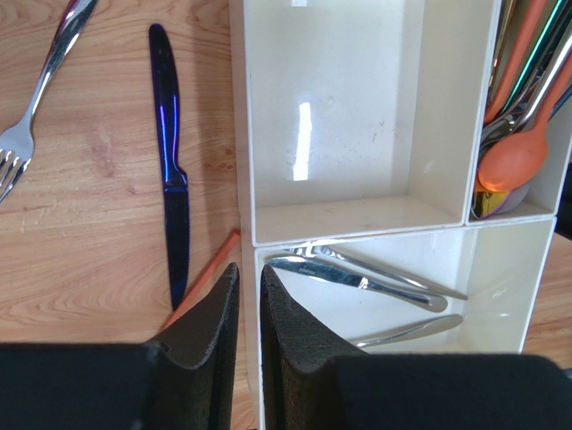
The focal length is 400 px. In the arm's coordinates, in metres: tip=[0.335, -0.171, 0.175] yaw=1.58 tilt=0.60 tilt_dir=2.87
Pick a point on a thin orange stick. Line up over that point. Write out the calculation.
Thin orange stick: pixel (234, 237)
Going straight down, the gripper lands at: (211, 184)
Error right in the picture: about 0.017 m
Error up in the picture: about -0.043 m
Picture right, in the arm's axes = (cos(yaw), sin(yaw)) = (cos(1.58), sin(1.58)) = (-0.009, 1.000)
Picture up, in the arm's axes = (-sin(yaw), cos(yaw)) = (-1.000, -0.009)
Move = error right * picture right + error up * picture up = 0.017 * (-0.009, 1.000) + (-0.043) * (-1.000, -0.009) = (0.043, 0.017) m
Target = tip + move = (0.335, -0.171) + (0.043, 0.017) = (0.378, -0.154) m
Distance to move = sqrt(0.043^2 + 0.017^2) = 0.046 m
Lined up before moving (within 0.02 m)? 0.046 >= 0.02, so no
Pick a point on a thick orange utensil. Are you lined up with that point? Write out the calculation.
Thick orange utensil: pixel (513, 160)
Going straight down, the gripper lands at: (211, 184)
Error right in the picture: about 0.191 m
Error up in the picture: about 0.027 m
Picture right, in the arm's axes = (cos(yaw), sin(yaw)) = (cos(1.58), sin(1.58)) = (-0.009, 1.000)
Picture up, in the arm's axes = (-sin(yaw), cos(yaw)) = (-1.000, -0.009)
Move = error right * picture right + error up * picture up = 0.191 * (-0.009, 1.000) + 0.027 * (-1.000, -0.009) = (-0.029, 0.191) m
Target = tip + move = (0.335, -0.171) + (-0.029, 0.191) = (0.306, 0.020) m
Distance to move = sqrt((-0.029)^2 + 0.191^2) = 0.193 m
Lined up (within 0.02 m)? 0.193 >= 0.02, so no
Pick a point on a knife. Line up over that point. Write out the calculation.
Knife: pixel (163, 66)
Going straight down, the gripper lands at: (211, 184)
Error right in the picture: about -0.032 m
Error up in the picture: about 0.084 m
Picture right, in the arm's axes = (cos(yaw), sin(yaw)) = (cos(1.58), sin(1.58)) = (-0.009, 1.000)
Picture up, in the arm's axes = (-sin(yaw), cos(yaw)) = (-1.000, -0.009)
Move = error right * picture right + error up * picture up = -0.032 * (-0.009, 1.000) + 0.084 * (-1.000, -0.009) = (-0.084, -0.033) m
Target = tip + move = (0.335, -0.171) + (-0.084, -0.033) = (0.251, -0.204) m
Distance to move = sqrt((-0.084)^2 + (-0.033)^2) = 0.090 m
Lined up before moving (within 0.02 m)? 0.090 >= 0.02, so no
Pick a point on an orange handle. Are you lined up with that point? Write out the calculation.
Orange handle: pixel (516, 54)
Going straight down, the gripper lands at: (211, 184)
Error right in the picture: about 0.181 m
Error up in the picture: about 0.092 m
Picture right, in the arm's axes = (cos(yaw), sin(yaw)) = (cos(1.58), sin(1.58)) = (-0.009, 1.000)
Picture up, in the arm's axes = (-sin(yaw), cos(yaw)) = (-1.000, -0.009)
Move = error right * picture right + error up * picture up = 0.181 * (-0.009, 1.000) + 0.092 * (-1.000, -0.009) = (-0.094, 0.180) m
Target = tip + move = (0.335, -0.171) + (-0.094, 0.180) = (0.241, 0.009) m
Distance to move = sqrt((-0.094)^2 + 0.180^2) = 0.203 m
Lined up (within 0.02 m)? 0.203 >= 0.02, so no
